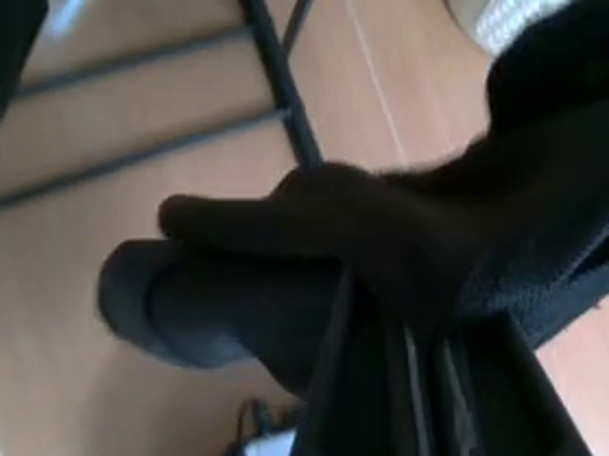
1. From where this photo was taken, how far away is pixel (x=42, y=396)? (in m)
1.220 m
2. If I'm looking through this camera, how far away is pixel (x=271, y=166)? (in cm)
133.9 cm
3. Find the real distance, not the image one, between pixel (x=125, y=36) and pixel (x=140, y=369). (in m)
0.593 m
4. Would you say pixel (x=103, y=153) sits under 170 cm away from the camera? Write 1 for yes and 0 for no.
1
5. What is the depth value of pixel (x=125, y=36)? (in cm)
133.3 cm
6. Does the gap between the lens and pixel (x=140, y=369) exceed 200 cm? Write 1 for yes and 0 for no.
0
